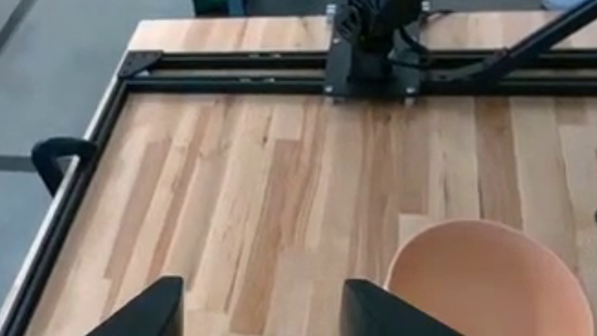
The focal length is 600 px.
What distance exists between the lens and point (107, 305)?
662 mm

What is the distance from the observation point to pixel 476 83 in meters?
0.835

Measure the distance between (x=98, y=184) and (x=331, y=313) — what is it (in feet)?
1.208

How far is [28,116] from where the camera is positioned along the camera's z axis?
2231 millimetres

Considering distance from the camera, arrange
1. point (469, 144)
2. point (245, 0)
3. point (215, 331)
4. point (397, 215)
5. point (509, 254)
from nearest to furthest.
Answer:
point (509, 254)
point (215, 331)
point (397, 215)
point (469, 144)
point (245, 0)

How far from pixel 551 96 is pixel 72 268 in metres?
0.657

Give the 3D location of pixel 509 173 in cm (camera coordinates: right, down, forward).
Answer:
(25.0, 0.8, 75.2)

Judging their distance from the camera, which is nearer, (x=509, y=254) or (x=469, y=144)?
(x=509, y=254)

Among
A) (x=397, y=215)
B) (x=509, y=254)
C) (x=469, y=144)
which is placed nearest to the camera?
(x=509, y=254)

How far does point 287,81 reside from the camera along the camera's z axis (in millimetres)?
882

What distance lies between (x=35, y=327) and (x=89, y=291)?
0.073m

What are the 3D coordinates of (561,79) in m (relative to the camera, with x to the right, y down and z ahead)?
(0.338, -0.113, 0.832)

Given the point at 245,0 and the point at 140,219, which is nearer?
the point at 140,219

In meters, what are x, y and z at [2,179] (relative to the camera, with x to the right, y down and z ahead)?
(-1.060, 0.037, 2.017)

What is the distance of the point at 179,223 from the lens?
0.735m

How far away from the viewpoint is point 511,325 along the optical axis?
0.503 metres

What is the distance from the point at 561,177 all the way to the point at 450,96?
18.4cm

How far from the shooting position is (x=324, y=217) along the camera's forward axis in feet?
2.384

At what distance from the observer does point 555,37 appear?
77.1 cm

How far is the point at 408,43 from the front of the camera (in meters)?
0.838

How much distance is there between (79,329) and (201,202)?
0.218 m

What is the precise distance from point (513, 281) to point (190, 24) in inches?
27.61
